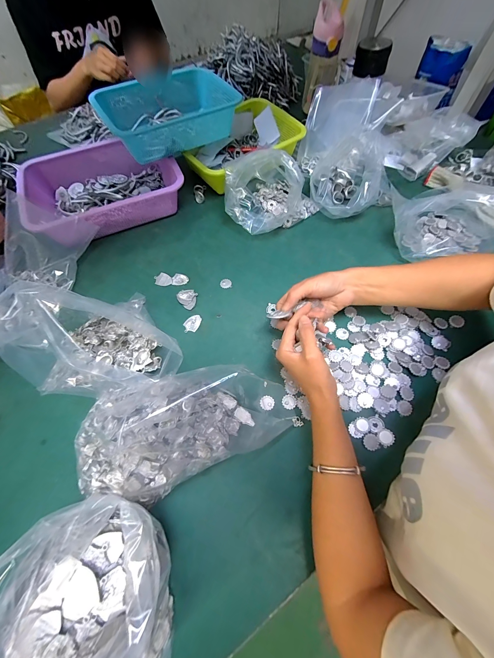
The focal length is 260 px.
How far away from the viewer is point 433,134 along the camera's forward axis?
60.3 centimetres

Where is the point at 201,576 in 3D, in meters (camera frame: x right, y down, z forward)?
(-0.052, 0.283, 0.302)

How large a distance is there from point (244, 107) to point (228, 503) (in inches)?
32.53

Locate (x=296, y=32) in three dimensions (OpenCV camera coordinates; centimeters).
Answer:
(35.0, -210.9, 187.7)

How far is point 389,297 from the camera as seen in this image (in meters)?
0.383

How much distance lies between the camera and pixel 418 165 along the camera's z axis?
1.995 feet

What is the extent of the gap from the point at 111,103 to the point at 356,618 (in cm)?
85.4

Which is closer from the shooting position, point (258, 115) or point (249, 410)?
point (249, 410)

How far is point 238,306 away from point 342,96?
54.7 cm

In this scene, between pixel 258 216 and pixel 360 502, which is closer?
pixel 360 502

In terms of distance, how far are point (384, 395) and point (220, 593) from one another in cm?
31.6

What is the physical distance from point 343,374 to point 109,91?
2.295 feet

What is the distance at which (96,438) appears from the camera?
0.298 m

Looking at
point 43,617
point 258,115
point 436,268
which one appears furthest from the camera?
point 258,115

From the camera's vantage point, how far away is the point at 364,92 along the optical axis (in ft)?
1.888

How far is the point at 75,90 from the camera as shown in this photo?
816 mm

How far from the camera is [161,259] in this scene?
525 mm

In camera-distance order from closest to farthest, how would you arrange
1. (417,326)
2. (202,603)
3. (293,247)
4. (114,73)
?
(202,603)
(417,326)
(293,247)
(114,73)

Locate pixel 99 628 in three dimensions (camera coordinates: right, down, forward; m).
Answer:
(-0.123, 0.249, 0.220)

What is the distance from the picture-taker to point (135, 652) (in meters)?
0.178

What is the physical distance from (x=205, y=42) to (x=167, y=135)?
5.870ft

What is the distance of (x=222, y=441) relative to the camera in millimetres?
326
